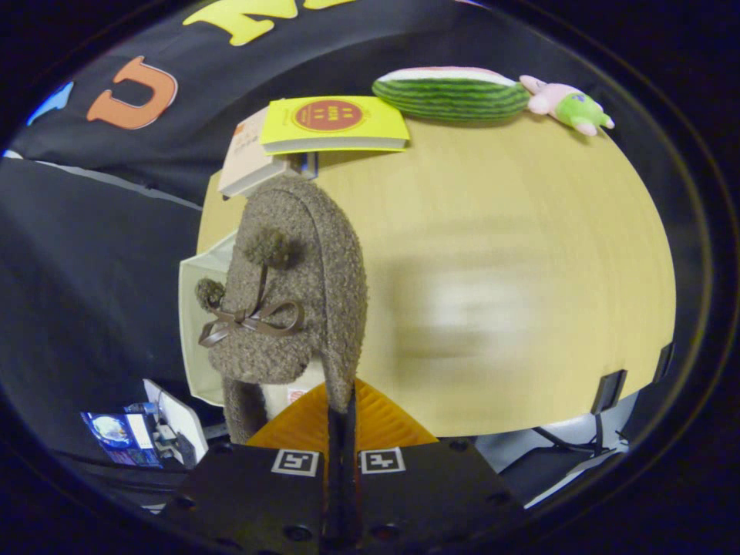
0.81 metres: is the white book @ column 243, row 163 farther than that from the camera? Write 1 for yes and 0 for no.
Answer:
0
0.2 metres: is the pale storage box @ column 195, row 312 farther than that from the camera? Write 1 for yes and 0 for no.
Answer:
1
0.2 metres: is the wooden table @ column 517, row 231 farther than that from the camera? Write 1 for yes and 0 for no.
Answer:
1
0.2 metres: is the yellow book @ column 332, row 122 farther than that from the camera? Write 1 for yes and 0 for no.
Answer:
1
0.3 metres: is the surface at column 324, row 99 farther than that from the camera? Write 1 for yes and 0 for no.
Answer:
1
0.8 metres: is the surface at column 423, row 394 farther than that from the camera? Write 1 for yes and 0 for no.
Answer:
0
